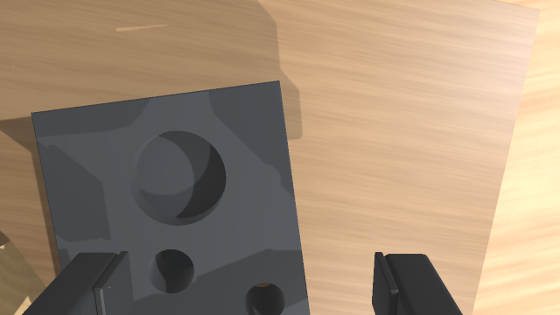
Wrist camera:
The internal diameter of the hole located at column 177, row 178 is 0.034 metres.
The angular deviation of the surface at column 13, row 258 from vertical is 0 degrees.
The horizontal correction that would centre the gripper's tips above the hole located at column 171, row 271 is 0.029 metres.
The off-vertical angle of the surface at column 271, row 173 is 90 degrees.
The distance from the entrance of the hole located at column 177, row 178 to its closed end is 0.012 metres.
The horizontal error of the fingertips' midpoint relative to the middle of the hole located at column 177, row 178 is 0.037 metres.
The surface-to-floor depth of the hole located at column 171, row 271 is 0.024 metres.
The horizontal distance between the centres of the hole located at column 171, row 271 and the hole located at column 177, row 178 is 0.034 metres.
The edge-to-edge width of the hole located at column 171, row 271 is 0.016 metres.
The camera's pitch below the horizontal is 82 degrees.
